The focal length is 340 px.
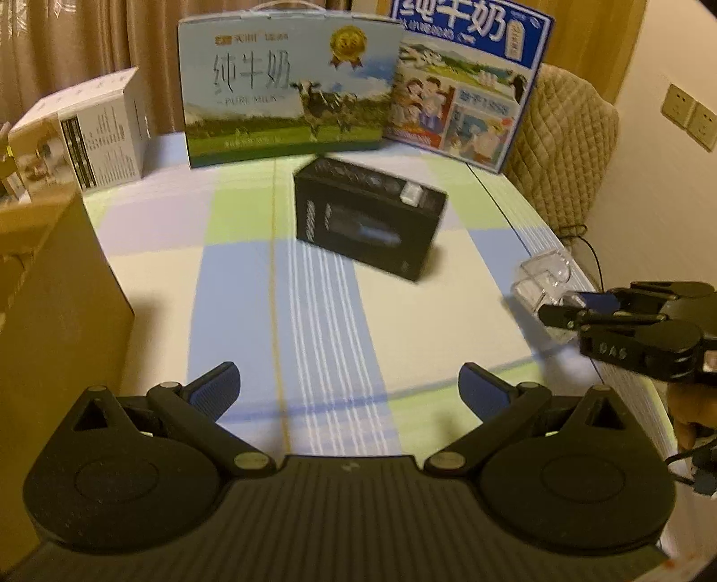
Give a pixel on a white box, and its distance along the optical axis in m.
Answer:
(85, 134), 0.274 m

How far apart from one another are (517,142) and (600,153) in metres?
0.306

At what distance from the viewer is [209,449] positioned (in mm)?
63

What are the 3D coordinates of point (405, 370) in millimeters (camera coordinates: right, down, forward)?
(42, 67, 247)

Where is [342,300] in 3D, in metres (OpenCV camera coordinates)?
(-0.007, 0.015, 0.283)

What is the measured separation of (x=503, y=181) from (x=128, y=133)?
20.99 inches

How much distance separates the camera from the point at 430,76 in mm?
404

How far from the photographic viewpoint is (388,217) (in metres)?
0.267

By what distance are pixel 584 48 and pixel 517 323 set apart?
2.163 ft

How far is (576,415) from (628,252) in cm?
87.2

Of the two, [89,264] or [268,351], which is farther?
[268,351]

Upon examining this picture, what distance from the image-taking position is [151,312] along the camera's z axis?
0.247 meters

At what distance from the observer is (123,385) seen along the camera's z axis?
20.2 cm

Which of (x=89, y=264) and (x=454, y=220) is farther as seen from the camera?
(x=454, y=220)

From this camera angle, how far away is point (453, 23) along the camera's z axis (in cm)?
33.3

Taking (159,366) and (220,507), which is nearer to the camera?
(220,507)

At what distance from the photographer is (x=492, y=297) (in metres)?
0.307

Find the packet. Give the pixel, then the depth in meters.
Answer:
(544, 279), 0.240 meters

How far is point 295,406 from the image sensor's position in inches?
8.56

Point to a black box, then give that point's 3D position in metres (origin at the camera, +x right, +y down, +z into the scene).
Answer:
(370,221), at (0.017, -0.051, 0.275)

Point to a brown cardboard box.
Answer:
(49,322)
